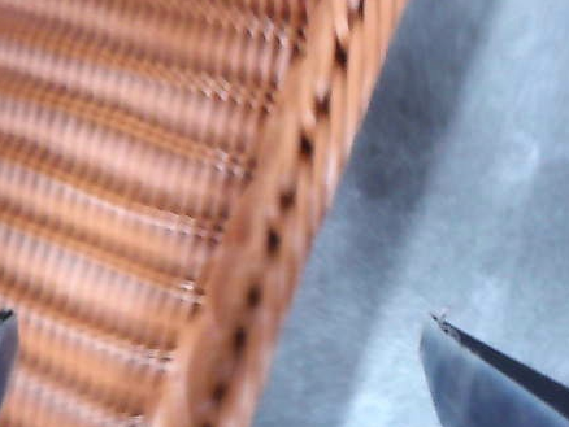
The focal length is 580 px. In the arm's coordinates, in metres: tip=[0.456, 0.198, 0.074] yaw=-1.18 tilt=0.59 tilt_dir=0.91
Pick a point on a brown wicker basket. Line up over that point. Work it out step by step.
Brown wicker basket: pixel (87, 110)
Going straight down, the gripper lands at: (232, 326)
Gap right in the picture ~ -0.068 m
Gap up in the picture ~ 0.070 m
Picture right, in the arm's axes = (cos(yaw), sin(yaw)) = (cos(-1.18), sin(-1.18)) = (0.381, -0.925)
Picture up, in the arm's axes = (-sin(yaw), cos(yaw)) = (0.925, 0.381)
Move = gap right * picture right + gap up * picture up = -0.068 * (0.381, -0.925) + 0.070 * (0.925, 0.381) = (0.039, 0.090) m
Target = tip + move = (0.456, 0.198) + (0.039, 0.090) = (0.495, 0.288) m
Distance to move = sqrt(0.039**2 + 0.090**2) = 0.098 m
Lined up already (within 0.02 m)? 0.098 >= 0.02, so no
